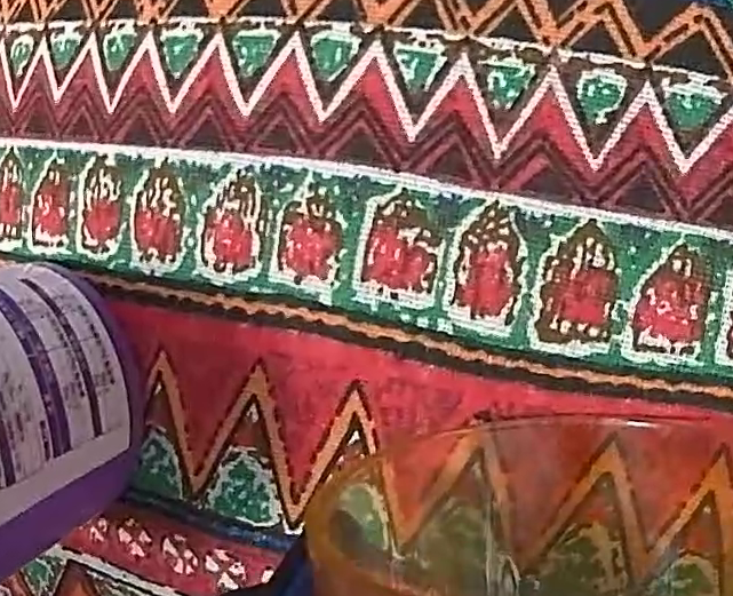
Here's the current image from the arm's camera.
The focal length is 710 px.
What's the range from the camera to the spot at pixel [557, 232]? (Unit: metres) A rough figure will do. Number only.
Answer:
0.15
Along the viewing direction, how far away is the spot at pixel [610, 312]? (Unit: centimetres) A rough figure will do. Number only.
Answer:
15
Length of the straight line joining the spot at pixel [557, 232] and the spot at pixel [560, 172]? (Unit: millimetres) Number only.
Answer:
14
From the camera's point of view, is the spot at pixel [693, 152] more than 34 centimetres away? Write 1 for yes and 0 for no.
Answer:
0
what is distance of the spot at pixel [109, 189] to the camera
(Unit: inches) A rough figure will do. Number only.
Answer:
7
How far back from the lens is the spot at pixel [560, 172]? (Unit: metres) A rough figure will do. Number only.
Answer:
0.15
